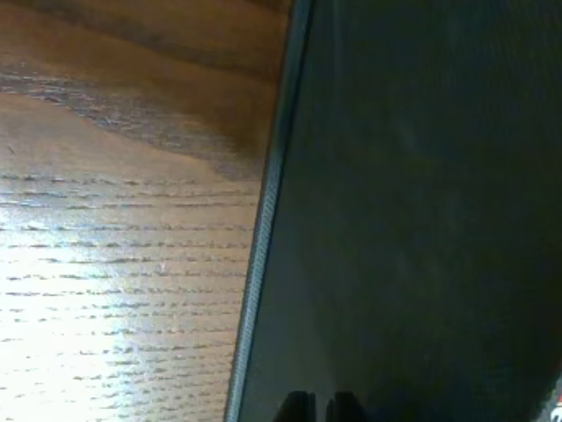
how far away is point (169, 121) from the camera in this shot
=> 11.1cm
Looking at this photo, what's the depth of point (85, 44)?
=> 10.0cm
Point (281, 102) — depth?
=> 11.6cm
